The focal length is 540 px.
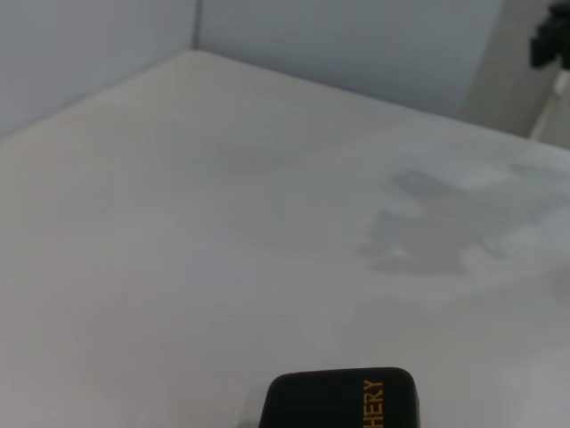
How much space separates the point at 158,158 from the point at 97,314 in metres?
0.224

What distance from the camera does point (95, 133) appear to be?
58.0cm

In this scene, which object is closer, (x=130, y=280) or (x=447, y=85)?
(x=130, y=280)

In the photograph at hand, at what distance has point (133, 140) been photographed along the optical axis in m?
0.581

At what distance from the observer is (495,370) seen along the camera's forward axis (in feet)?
1.302

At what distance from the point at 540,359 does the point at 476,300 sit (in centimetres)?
6.6

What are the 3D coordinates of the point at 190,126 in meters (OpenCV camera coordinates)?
(-0.103, -0.105, 0.632)

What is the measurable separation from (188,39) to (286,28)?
147mm

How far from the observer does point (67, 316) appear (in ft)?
1.212

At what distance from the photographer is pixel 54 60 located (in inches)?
21.82

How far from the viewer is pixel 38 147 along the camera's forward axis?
1.762ft

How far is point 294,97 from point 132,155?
28.8 cm

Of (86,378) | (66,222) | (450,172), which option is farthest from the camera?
(450,172)

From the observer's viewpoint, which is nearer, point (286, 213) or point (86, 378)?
point (86, 378)

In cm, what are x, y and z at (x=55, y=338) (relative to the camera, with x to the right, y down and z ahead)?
(-14.4, 7.9, 35.4)

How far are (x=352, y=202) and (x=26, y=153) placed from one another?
12.63 inches

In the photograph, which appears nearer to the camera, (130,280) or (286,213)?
(130,280)

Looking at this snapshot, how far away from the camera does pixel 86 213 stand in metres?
0.465

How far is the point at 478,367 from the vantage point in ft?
1.298

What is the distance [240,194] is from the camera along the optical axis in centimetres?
53.0

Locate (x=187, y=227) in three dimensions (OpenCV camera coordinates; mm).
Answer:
(-79, 10, 472)

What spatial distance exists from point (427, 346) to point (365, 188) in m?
0.216

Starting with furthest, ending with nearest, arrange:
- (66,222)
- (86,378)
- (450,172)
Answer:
(450,172), (66,222), (86,378)
